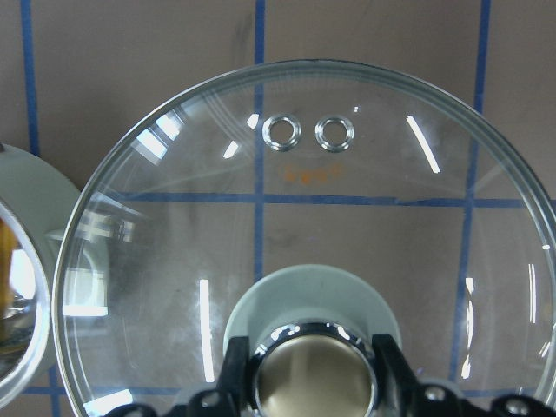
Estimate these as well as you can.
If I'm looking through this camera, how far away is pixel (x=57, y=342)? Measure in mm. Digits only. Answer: 194
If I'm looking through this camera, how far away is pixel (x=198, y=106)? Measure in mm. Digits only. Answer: 190
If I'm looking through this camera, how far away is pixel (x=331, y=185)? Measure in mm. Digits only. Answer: 428
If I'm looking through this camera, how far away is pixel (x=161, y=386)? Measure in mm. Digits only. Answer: 239
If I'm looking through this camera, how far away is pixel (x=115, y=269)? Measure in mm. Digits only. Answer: 221
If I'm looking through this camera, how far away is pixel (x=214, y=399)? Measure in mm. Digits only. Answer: 109
